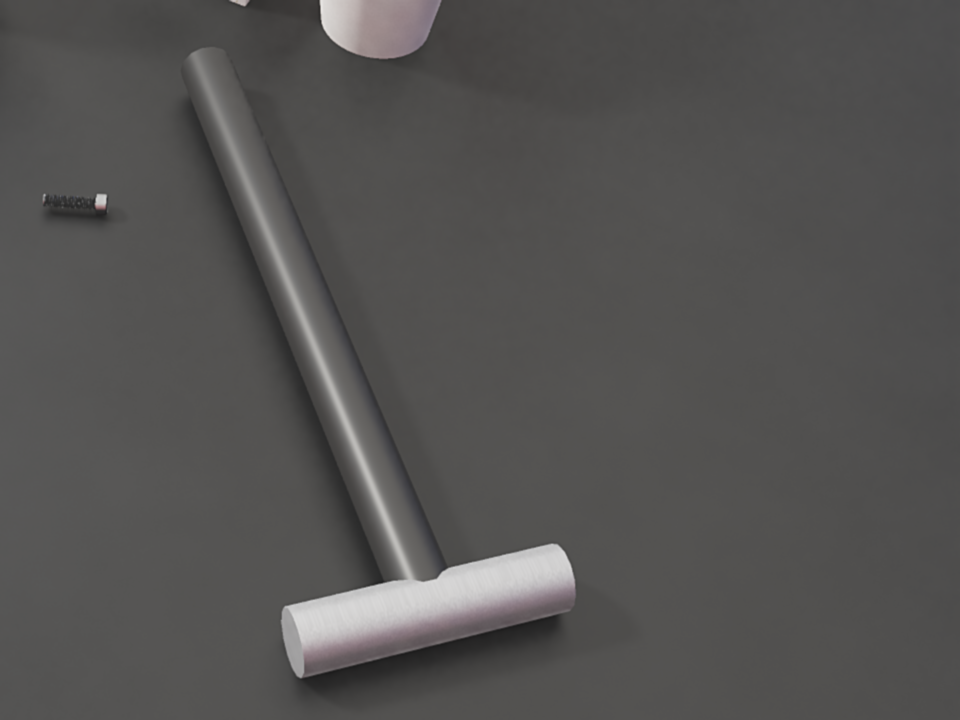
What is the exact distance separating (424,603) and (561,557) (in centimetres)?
5.9

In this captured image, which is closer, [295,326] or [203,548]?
[203,548]

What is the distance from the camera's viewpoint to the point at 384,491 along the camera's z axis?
0.725 metres

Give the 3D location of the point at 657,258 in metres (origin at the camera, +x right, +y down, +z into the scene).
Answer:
(0.083, -0.047, 0.868)

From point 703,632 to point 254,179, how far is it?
28.0cm

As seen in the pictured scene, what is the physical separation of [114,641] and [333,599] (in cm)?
8.3

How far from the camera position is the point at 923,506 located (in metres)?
0.798

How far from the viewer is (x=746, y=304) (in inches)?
33.77

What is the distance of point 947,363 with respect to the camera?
2.804 feet

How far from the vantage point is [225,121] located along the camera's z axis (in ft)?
2.770

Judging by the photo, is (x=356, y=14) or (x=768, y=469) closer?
(x=768, y=469)

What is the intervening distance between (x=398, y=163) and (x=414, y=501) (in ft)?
0.702

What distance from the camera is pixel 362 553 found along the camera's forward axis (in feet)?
2.412

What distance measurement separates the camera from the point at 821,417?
82.1 centimetres

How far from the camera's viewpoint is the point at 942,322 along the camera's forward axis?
0.871 metres

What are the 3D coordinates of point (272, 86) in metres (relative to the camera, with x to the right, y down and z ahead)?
(-0.101, -0.133, 0.900)

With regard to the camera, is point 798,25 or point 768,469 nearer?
point 768,469
